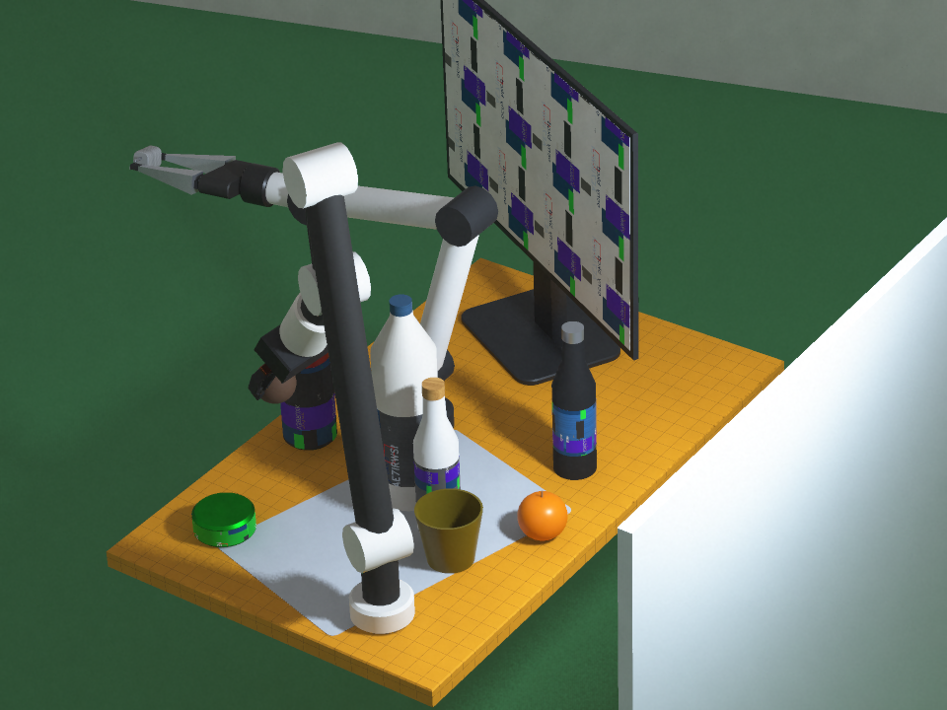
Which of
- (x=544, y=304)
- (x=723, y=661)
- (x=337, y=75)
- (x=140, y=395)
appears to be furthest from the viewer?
(x=337, y=75)

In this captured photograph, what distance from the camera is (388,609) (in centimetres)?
380.8

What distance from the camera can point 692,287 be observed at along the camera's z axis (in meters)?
5.664

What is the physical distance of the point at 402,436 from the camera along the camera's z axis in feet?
13.033

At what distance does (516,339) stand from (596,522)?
0.448m

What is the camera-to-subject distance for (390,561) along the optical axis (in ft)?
12.398

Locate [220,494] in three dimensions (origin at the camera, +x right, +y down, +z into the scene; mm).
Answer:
(-342, 189, 4027)

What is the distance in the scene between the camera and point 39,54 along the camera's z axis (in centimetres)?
653.9

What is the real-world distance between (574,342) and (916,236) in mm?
1963

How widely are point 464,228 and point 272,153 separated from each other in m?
2.265

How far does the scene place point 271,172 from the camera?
164.33 inches

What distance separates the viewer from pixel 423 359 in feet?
12.861

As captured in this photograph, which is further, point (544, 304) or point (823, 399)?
point (544, 304)

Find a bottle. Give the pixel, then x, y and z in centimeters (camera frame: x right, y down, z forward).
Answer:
(400, 393), at (-9.6, 5.1, 393.4)

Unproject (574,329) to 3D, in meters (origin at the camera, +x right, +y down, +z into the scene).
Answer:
(0.135, -0.034, 3.982)

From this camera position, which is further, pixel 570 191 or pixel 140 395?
pixel 140 395

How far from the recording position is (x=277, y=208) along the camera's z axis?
595.7 cm

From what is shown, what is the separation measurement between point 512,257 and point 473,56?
1481 mm
